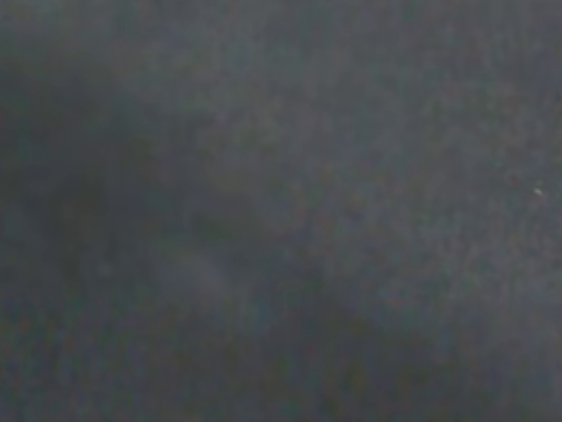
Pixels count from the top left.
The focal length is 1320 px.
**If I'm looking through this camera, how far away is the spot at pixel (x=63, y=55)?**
about 23.9 centimetres

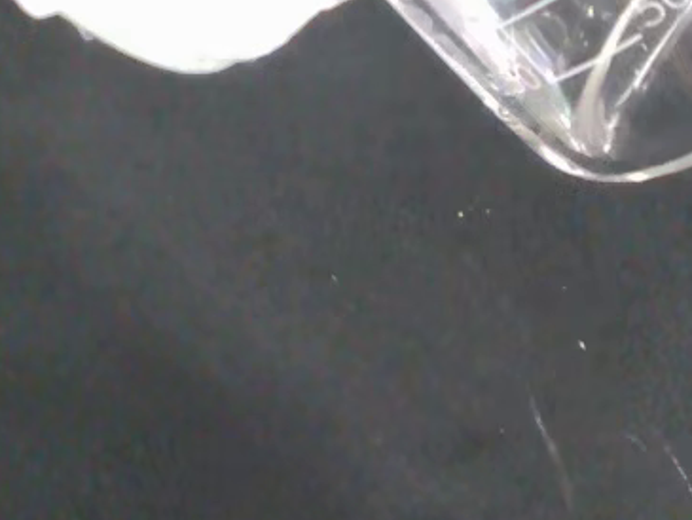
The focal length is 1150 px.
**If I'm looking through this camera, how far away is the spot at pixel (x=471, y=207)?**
about 26.9 centimetres

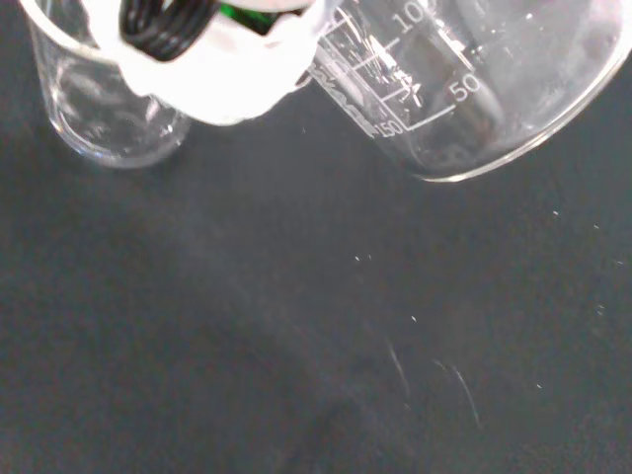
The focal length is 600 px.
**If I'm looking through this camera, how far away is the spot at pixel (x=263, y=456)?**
about 26.2 centimetres

